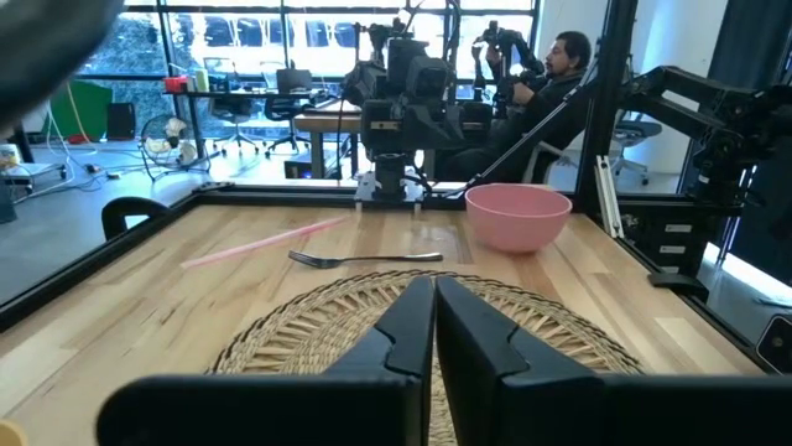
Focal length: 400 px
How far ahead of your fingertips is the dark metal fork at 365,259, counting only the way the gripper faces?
41.0 cm along the approach axis.
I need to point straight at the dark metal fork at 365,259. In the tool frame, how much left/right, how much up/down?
Move 5.7 cm to the left and 17.5 cm down.
